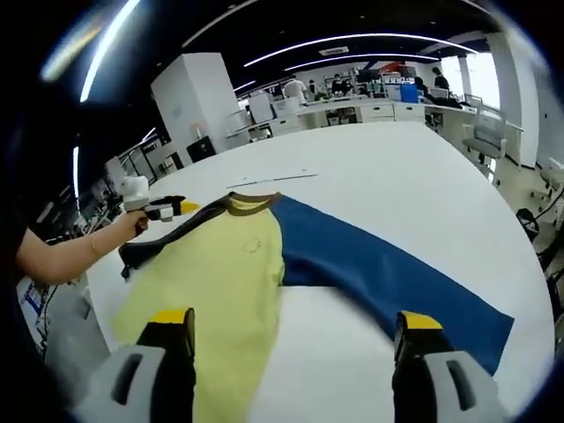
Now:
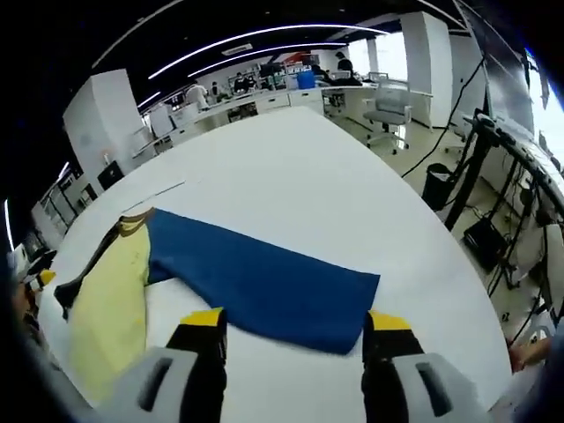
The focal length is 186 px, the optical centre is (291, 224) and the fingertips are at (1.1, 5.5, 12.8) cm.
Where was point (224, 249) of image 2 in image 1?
[378, 259]
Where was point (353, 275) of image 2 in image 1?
[497, 315]
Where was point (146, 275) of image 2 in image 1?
[282, 272]
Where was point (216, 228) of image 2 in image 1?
[363, 233]
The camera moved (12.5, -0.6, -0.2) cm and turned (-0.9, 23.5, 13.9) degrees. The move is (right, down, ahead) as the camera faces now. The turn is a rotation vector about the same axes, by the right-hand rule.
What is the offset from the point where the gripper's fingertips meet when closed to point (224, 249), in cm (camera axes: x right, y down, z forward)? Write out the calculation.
Same point in image 1: (378, 259)
Lens distortion: too large to triangulate
Depth ≈ 22.2 cm
Right of the camera ≈ -8.4 cm
Down from the camera ≈ 3.1 cm
From the fingertips = (right, down, depth) - fingertips = (-8.4, 3.1, 22.2) - (1.1, 5.5, 12.8) = (-9.5, -2.4, 9.4) cm
Is that point where the fingertips would close? no
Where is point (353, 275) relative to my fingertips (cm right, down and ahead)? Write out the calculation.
Same point in image 1: (497, 315)
Lens distortion: too large to triangulate
Depth ≈ 17.0 cm
Right of the camera ≈ 6.1 cm
Down from the camera ≈ 4.9 cm
From the fingertips = (right, down, depth) - fingertips = (6.1, 4.9, 17.0) - (1.1, 5.5, 12.8) = (5.0, -0.6, 4.2) cm
Is that point where the fingertips would close? no
